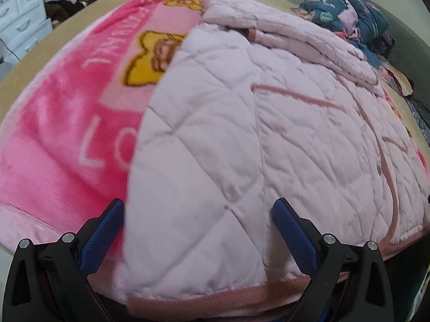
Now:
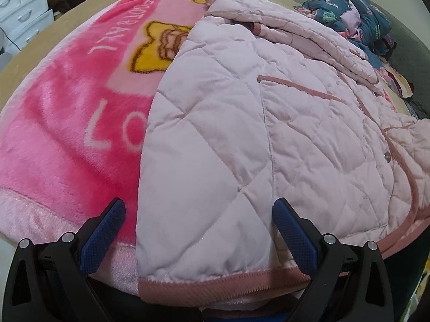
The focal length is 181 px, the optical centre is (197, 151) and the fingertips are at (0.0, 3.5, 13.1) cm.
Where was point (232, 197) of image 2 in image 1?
[219, 215]
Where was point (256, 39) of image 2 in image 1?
[251, 45]
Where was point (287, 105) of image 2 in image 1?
[282, 116]
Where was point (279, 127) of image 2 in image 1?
[273, 139]
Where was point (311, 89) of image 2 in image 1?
[308, 96]
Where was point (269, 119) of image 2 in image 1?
[262, 130]
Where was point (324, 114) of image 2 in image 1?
[321, 124]
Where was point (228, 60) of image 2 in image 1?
[220, 70]
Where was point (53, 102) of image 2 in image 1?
[48, 118]
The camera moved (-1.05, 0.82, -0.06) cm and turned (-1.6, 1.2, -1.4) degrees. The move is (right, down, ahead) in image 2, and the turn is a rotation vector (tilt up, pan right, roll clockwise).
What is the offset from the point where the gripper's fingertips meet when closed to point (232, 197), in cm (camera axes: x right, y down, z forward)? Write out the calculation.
Match in image 1: (219, 215)
Lens distortion: small
Corrected for the turn = (219, 215) rotated by (1.6, -1.2, 1.4) degrees = (213, 210)
Disparity in x = 213 - 232 = -19 px
Pixels from centre = 213 - 197 = 16 px
Depth = (focal length · move right - pixels from centre · move ahead) / disparity = (181 · (-1.05) - 16 · (-0.06)) / (-19) = (-190.05 - (-0.96)) / (-19) = -189.09 / (-19) = 10.0 cm
Right of the camera = (x - centre x) · depth / focal length = (232 - 197) · 10.0 / 181 = 1.9 cm
Down from the camera = (y - centre y) · depth / focal length = (197 - 151) · 10.0 / 181 = 2.5 cm
Offset = (right, down, depth) - fingertips = (1.9, 2.5, 10.0) - (0.0, 3.5, 13.1) = (1.9, -1.0, -3.1) cm
Is that point where the fingertips would close? maybe
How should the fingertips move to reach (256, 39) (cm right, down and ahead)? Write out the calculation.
Match in image 1: (251, 45)
Lens distortion: too large to triangulate
Estimated depth ≈ 23.8 cm
Right of the camera ≈ 9.3 cm
Down from the camera ≈ -18.0 cm
Offset = (right, down, depth) - fingertips = (9.3, -18.0, 23.8) - (0.0, 3.5, 13.1) = (9.3, -21.5, 10.7) cm
Is that point where the fingertips would close? no
